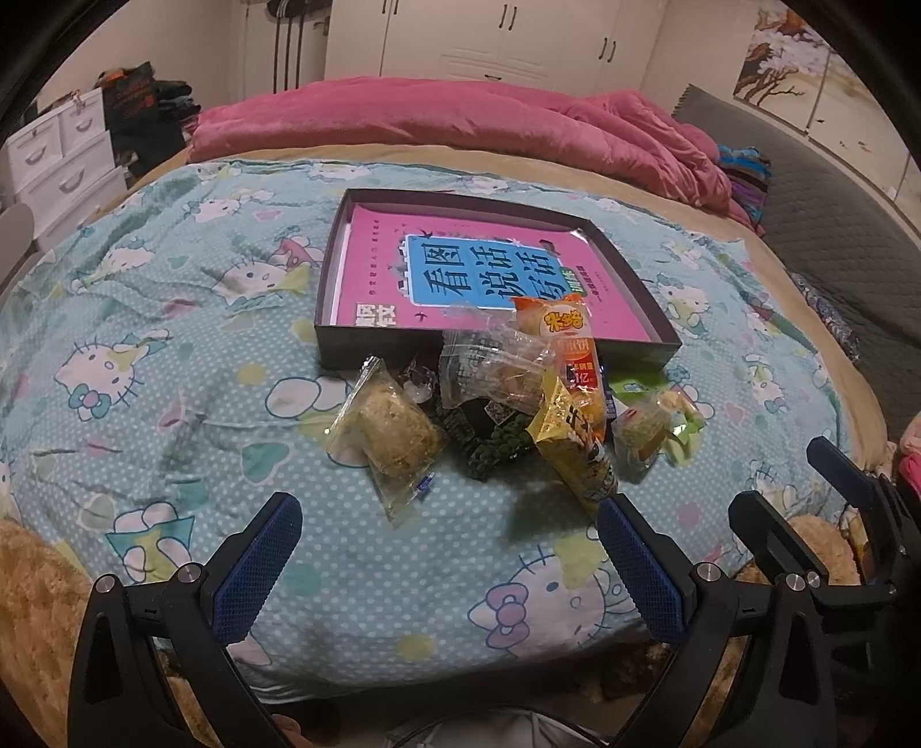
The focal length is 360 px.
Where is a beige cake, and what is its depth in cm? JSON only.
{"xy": [395, 432], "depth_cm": 18.3}
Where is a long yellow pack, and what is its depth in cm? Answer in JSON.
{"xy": [573, 443], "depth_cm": 15.8}
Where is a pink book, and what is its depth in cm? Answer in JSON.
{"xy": [461, 271], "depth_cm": 31.5}
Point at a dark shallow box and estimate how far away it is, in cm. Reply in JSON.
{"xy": [369, 351], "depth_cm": 22.5}
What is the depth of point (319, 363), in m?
0.227
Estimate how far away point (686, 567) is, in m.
0.068
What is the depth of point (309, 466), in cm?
18.6
